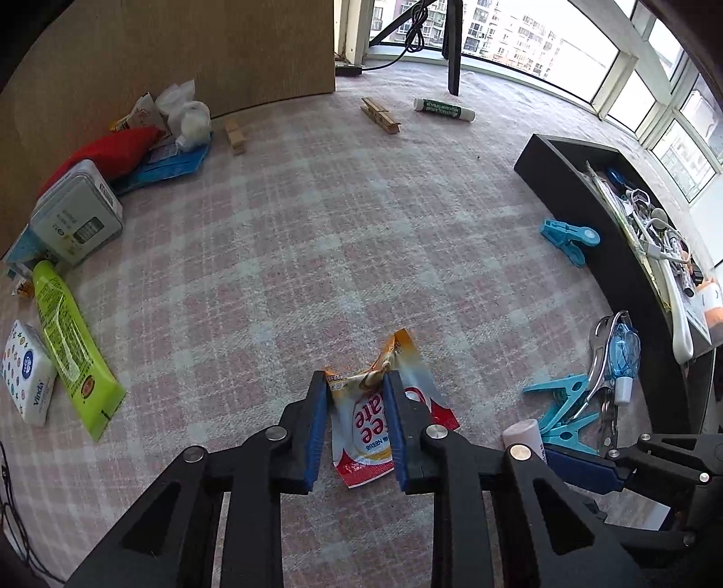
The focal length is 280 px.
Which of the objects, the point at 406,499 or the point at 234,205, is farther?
the point at 234,205

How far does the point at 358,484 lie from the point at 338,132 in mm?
250

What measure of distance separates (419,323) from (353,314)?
0.115 ft

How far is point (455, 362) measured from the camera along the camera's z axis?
0.448 ft

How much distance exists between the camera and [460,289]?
154 mm

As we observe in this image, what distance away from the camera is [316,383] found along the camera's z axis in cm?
10.4

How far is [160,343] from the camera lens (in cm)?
12.4

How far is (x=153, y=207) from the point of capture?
16.0cm

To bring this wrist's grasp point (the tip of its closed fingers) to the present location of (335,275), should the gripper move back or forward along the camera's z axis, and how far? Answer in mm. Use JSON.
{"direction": "forward", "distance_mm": 19}

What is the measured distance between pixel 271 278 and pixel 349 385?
72 mm

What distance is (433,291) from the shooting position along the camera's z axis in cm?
15.1

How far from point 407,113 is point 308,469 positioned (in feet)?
0.990

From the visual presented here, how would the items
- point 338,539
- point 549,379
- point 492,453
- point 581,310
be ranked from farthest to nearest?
point 581,310 → point 549,379 → point 338,539 → point 492,453

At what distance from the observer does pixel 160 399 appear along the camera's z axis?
113mm

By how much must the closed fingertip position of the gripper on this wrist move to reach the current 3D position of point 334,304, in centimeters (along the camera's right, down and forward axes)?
(-1.2, -3.6, 1.3)

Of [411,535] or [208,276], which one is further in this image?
[208,276]

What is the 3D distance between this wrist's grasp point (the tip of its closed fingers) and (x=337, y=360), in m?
0.013

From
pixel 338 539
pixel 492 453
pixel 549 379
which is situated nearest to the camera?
pixel 492 453

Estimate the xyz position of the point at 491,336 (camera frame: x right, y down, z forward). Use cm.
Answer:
(7.6, 1.7, 14.4)

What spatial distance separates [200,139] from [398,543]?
30.7 centimetres

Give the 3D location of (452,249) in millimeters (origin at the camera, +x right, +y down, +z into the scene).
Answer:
(59, -36, 165)

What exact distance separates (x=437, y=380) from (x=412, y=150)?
0.597 ft

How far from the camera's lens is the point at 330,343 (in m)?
0.135

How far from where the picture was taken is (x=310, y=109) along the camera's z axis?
0.222m

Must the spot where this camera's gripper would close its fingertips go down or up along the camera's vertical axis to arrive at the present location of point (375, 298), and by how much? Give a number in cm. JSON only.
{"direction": "up", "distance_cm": 3.9}

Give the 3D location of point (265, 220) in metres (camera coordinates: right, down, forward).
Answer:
(-0.058, -0.054, 0.161)

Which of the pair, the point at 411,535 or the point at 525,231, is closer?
the point at 411,535
